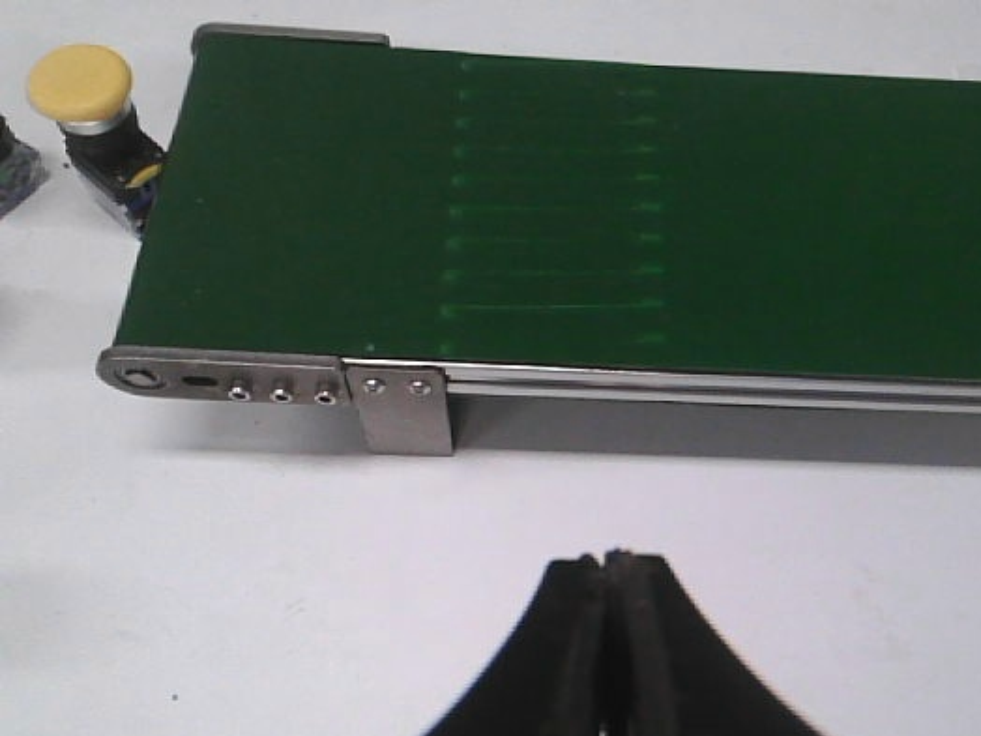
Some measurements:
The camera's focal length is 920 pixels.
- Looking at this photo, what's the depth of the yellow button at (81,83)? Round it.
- 14 in or so.
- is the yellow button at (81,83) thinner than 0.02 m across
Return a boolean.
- false
